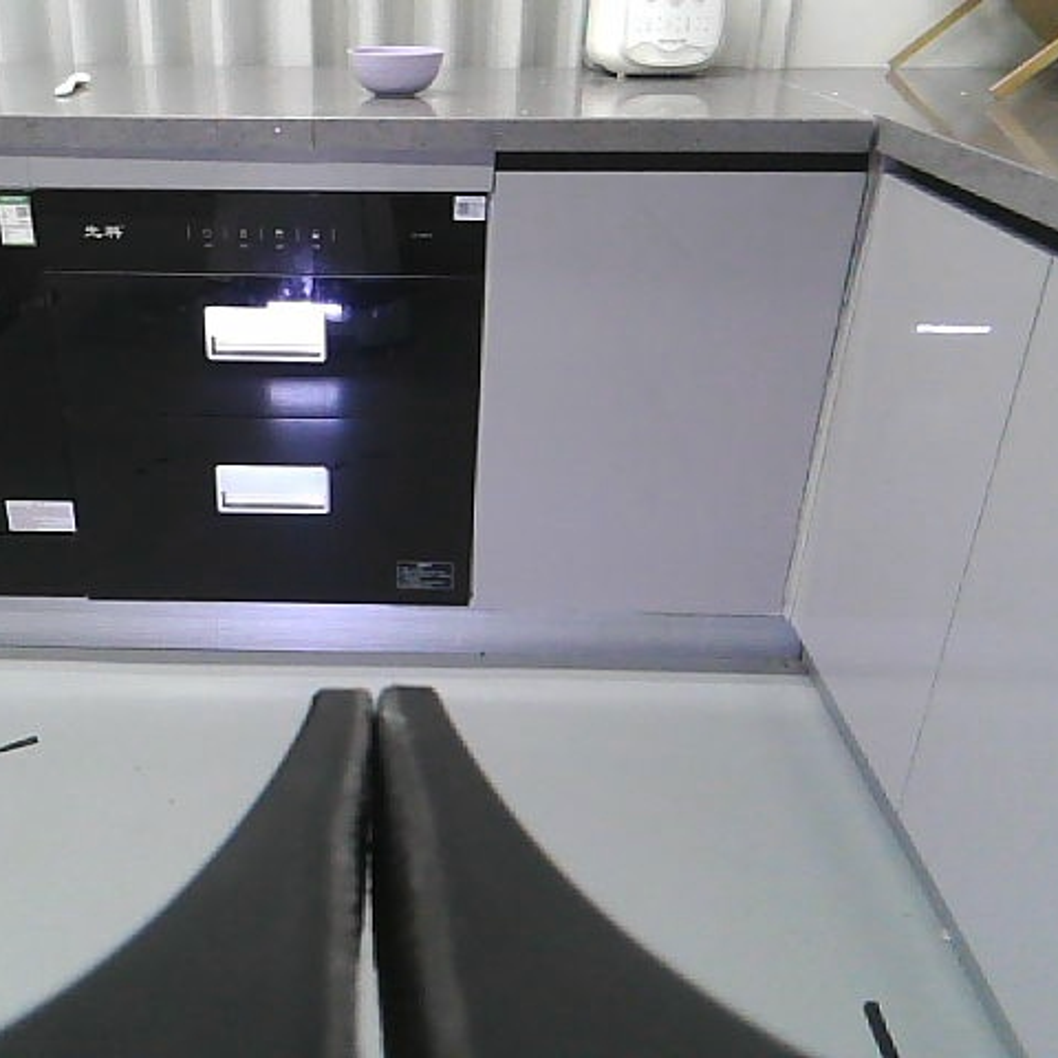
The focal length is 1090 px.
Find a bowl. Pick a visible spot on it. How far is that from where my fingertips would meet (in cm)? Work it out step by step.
Where the fingertips would meet: pixel (378, 770), depth ≈ 12.0 cm
Bowl: pixel (386, 67), depth ≈ 146.7 cm
Ahead = object depth - fingertip depth = 146.7 - 12.0 = 134.7 cm
Right of the fingertips ≈ 1.2 cm
Down from the fingertips ≈ -60.5 cm
Distance = √(ahead² + right² + down²) = √(134.7² + 1.2² + (-60.5)²) = 147.7 cm
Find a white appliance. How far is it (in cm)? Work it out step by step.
Position in the image: (631, 34)
Opposite edges: (587, 37), (721, 37)
Apparent size = 721 - 587 = 134 px
Actual size ≈ 20.6 cm
Distance from the camera = focal length × actual size / apparent size = 1090 × 20.6 / 134 = 167.6 cm
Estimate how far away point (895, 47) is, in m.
1.867
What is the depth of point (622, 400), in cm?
150.2
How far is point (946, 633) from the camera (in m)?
1.142
